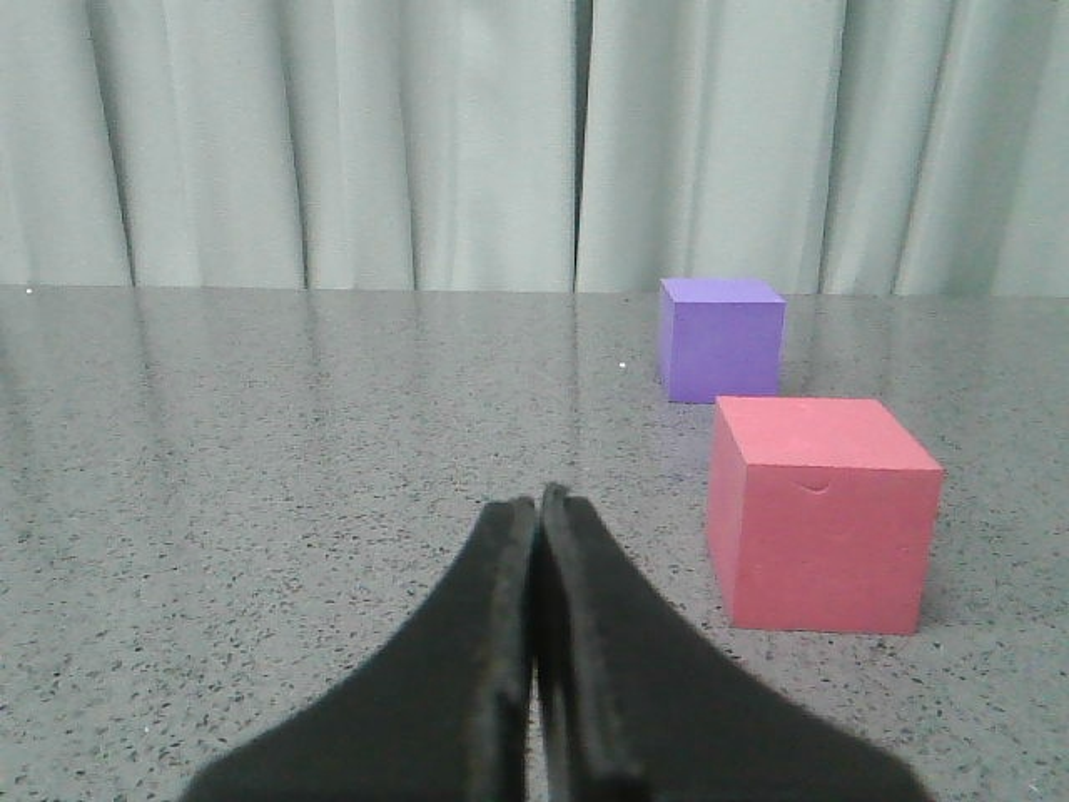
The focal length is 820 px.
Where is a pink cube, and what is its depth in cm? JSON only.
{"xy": [822, 485], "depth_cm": 25.3}
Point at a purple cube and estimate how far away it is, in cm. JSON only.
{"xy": [722, 324], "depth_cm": 45.3}
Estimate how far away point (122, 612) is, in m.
0.28
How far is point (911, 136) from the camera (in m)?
0.67
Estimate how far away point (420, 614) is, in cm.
8.5
